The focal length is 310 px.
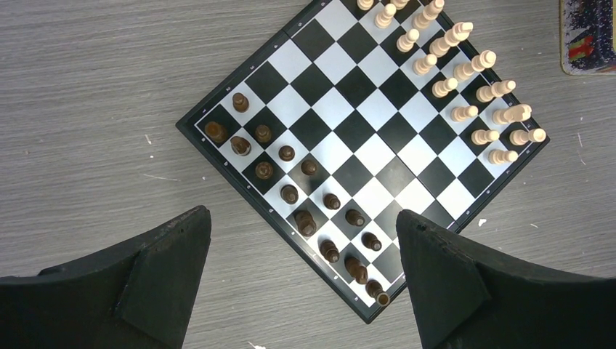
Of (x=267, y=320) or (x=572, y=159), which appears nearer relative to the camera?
(x=267, y=320)

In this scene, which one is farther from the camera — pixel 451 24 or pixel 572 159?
pixel 572 159

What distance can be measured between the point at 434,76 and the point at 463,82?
0.110 feet

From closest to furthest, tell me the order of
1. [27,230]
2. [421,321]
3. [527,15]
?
[421,321] < [27,230] < [527,15]

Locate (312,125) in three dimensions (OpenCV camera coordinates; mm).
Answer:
(5, -51, 314)

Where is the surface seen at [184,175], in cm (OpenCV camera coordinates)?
(-12.6, -0.1, 31.8)

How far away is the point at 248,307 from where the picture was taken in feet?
1.070

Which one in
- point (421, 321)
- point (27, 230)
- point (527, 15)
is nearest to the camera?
point (421, 321)

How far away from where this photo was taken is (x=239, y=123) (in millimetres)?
307

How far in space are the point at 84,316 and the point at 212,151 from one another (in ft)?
0.822

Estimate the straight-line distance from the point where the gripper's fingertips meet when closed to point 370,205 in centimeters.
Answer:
18.4

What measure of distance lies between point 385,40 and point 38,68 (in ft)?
1.129

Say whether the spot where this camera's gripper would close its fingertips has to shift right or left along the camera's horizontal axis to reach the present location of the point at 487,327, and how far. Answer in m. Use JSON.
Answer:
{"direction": "right", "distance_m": 0.045}

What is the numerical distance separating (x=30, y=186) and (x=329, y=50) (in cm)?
32.3

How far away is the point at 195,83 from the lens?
0.318 m

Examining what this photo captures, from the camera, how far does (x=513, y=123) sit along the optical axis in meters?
0.335

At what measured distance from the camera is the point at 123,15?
310 mm

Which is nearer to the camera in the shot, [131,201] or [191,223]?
[191,223]

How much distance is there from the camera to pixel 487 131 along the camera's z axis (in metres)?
0.309

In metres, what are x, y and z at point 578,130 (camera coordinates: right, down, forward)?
(0.316, -0.054, 0.362)

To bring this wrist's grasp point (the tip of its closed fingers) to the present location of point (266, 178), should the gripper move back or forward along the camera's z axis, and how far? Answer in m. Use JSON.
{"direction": "forward", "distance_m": 0.157}

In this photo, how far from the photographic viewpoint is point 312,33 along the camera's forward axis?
0.313 m

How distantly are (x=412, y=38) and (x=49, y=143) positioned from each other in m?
0.367

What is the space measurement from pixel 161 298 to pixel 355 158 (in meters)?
0.246

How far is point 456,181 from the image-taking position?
1.083 ft

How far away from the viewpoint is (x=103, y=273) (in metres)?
0.072

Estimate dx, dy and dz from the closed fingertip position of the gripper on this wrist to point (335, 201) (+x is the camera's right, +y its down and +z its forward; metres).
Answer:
(0.030, 0.006, 0.157)
